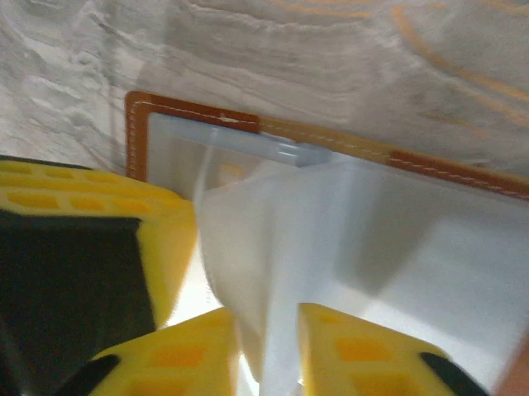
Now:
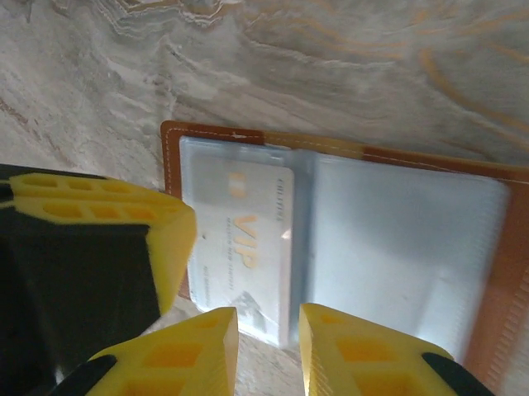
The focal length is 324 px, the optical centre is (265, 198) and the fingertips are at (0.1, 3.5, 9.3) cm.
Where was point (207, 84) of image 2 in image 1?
[143, 61]
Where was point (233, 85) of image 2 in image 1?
[174, 60]
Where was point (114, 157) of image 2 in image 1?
[42, 154]
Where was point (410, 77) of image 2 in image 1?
[382, 40]
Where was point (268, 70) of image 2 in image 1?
[213, 39]
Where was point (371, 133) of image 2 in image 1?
[338, 110]
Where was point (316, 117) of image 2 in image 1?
[274, 94]
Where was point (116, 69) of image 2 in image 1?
[33, 47]
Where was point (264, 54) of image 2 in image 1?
[208, 20]
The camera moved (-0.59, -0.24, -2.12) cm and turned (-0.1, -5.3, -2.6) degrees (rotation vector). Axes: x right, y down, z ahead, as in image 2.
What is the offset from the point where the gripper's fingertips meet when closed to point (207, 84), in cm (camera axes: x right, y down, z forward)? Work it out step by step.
In image 1: (143, 61)
Lens distortion: small
Without the rotation = (143, 61) rotated by (0.1, 5.3, 2.6) degrees = (182, 60)
Disparity in x = 182 - 207 = -25 px
Pixels from centre = 182 - 265 = -83 px
Depth = (focal length · move right - pixels from centre · move ahead) / disparity = (324 · (-0.59) - (-83) · (-2.12)) / (-25) = (-191.16 - 175.96) / (-25) = -367.12 / (-25) = 14.7 cm
Right of the camera = (x - centre x) · depth / focal length = (207 - 265) · 14.7 / 324 = -2.6 cm
Down from the camera = (y - centre y) · depth / focal length = (84 - 198) · 14.7 / 324 = -5.2 cm
From the fingertips = (right, down, depth) - fingertips = (-2.6, -5.2, 14.7) - (0.1, 3.5, 9.3) = (-2.7, -8.7, 5.4) cm
Is that point where the fingertips would close? no
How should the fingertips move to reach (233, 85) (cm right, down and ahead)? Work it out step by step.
In image 1: (174, 60)
Lens distortion: small
Without the rotation = (174, 60) rotated by (0.1, 5.3, 2.6) degrees = (212, 59)
Disparity in y = 59 - 85 = -26 px
Pixels from centre = 59 - 198 = -139 px
Depth = (focal length · move down - pixels from centre · move ahead) / disparity = (324 · (-0.24) - (-139) · (-2.12)) / (-26) = (-77.76 - 294.68) / (-26) = -372.44 / (-26) = 14.3 cm
Right of the camera = (x - centre x) · depth / focal length = (233 - 265) · 14.3 / 324 = -1.4 cm
Down from the camera = (y - centre y) · depth / focal length = (85 - 198) · 14.3 / 324 = -5.0 cm
From the fingertips = (right, down, depth) - fingertips = (-1.4, -5.0, 14.3) - (0.1, 3.5, 9.3) = (-1.5, -8.5, 5.0) cm
Is that point where the fingertips would close? no
